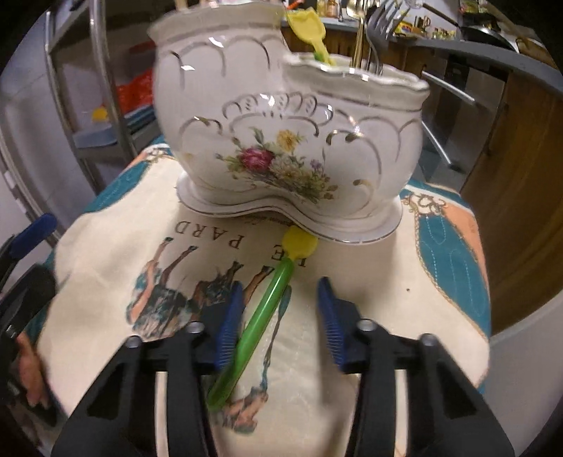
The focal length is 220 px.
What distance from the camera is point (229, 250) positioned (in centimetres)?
15.2

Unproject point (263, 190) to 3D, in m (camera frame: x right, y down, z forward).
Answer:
(-0.013, -0.028, 0.143)

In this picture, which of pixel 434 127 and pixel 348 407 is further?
pixel 434 127

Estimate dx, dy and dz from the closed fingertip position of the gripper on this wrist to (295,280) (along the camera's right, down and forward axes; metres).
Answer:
(0.008, -0.005, 0.009)

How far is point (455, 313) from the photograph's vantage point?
11.4cm

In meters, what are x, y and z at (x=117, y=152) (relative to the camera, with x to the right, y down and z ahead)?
(-0.402, -0.195, 0.391)

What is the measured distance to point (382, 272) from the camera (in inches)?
5.55

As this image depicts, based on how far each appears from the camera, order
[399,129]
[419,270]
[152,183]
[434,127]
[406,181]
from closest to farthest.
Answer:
1. [399,129]
2. [406,181]
3. [419,270]
4. [152,183]
5. [434,127]

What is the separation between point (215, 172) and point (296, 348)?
11.4 cm

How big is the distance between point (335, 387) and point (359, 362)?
1.94 inches

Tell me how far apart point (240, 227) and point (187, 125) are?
0.290 feet

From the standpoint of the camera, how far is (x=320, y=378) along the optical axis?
98mm

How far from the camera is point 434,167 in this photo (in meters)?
0.626

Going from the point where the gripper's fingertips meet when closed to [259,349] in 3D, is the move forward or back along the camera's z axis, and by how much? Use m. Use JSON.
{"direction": "back", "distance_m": 0.020}

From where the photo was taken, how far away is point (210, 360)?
6.1cm

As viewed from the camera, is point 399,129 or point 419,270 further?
point 419,270

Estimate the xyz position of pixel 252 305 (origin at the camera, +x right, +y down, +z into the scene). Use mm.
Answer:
(-18, 45, 127)

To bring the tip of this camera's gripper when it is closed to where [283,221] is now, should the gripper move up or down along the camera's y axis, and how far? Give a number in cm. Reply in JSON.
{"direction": "up", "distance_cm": 4.5}

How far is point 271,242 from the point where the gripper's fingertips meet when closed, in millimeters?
42

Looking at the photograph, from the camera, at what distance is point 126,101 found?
40.9cm

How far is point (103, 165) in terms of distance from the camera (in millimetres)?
595

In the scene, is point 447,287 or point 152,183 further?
point 152,183

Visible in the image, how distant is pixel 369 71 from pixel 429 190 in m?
0.149

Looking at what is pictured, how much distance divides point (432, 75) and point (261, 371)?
101.0cm

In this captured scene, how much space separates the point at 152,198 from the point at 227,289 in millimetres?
130

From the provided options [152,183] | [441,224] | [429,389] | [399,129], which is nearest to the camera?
[429,389]

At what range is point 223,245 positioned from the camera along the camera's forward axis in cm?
15.4
